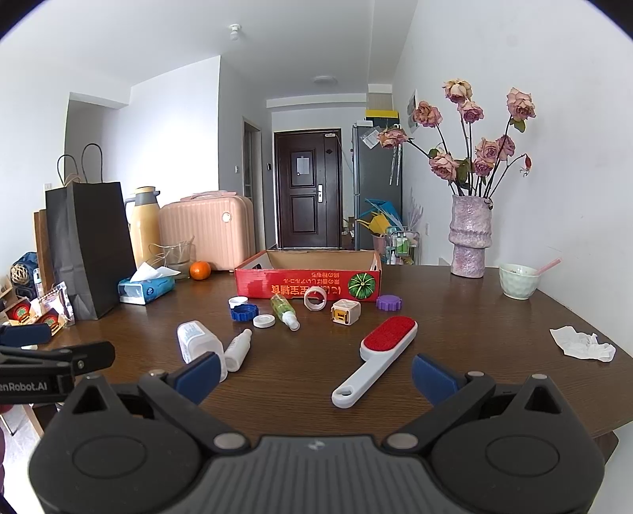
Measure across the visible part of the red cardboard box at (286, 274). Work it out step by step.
Actual size: about 32.3 cm
Endpoints: (235, 274), (380, 276)
Size in pixels = sqrt((380 - 235)^2 + (276 - 274)^2) = 145 px
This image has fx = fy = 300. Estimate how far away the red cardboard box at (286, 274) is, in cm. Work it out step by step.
Depth = focal length * actual size / size in pixels = 300 * 32.3 / 145 = 66.8 cm
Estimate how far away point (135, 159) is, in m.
2.887
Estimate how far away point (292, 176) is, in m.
4.912
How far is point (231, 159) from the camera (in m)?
3.212
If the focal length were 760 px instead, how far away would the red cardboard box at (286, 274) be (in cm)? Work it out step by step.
Depth = focal length * actual size / size in pixels = 760 * 32.3 / 145 = 169.3 cm
